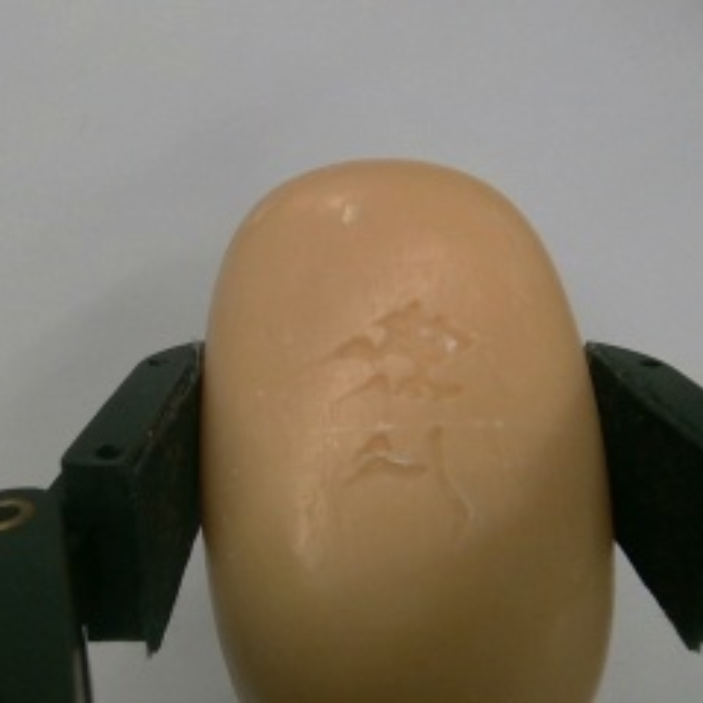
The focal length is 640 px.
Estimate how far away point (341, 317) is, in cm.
8.2
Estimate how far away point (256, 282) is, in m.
0.09
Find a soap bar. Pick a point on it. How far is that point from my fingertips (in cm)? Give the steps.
Where the fingertips would meet: at (382, 394), depth ≈ 11.4 cm
Soap bar: at (408, 531), depth ≈ 7.3 cm
Forward = object depth - fingertip depth = 7.3 - 11.4 = -4.1 cm
Right of the fingertips ≈ 0.0 cm
Down from the fingertips ≈ 1.3 cm
Total distance = sqrt(forward^2 + right^2 + down^2) = sqrt((-4.1)^2 + 0.0^2 + 1.3^2) = 4.3 cm
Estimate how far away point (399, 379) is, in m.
0.08
